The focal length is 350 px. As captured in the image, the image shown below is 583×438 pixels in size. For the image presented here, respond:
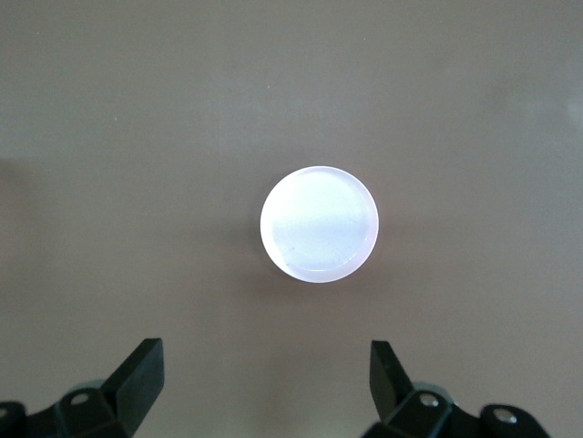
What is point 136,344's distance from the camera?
1.974ft

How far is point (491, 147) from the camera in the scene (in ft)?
1.82

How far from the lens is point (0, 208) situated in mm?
564

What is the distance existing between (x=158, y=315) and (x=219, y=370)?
5.62 inches

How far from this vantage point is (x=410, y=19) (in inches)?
20.71

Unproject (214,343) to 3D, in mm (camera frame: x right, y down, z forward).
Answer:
(-136, 210, 602)

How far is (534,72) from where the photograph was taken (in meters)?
0.54

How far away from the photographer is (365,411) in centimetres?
62.2

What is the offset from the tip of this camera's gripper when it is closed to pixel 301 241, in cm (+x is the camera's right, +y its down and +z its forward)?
(2.4, -2.6, 40.8)

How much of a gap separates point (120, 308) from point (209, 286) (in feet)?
0.52

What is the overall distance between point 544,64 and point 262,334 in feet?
2.03

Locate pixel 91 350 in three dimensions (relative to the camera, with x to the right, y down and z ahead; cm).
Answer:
(-34.9, 22.4, 60.3)

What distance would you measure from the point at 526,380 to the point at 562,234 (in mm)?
264

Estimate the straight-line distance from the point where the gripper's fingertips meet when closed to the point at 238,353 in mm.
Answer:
480

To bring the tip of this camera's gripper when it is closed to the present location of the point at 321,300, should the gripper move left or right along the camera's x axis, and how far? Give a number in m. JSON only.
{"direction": "right", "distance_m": 0.057}

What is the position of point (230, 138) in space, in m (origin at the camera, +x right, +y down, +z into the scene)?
(-0.098, -0.128, 0.551)

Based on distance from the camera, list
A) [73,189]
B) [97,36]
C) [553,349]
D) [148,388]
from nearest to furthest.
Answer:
[148,388] < [97,36] < [73,189] < [553,349]

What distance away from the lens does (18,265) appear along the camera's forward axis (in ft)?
1.90

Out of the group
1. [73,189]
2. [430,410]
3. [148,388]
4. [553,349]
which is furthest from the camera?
[553,349]

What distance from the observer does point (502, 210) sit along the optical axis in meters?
0.57

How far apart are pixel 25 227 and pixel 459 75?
732mm

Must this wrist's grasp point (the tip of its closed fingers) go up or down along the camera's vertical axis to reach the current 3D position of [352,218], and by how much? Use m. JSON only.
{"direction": "up", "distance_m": 0.063}

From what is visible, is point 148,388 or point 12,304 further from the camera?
point 12,304

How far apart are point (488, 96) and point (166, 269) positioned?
1.914 ft

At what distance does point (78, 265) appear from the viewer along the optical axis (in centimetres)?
57.9

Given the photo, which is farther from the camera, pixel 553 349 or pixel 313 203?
pixel 553 349
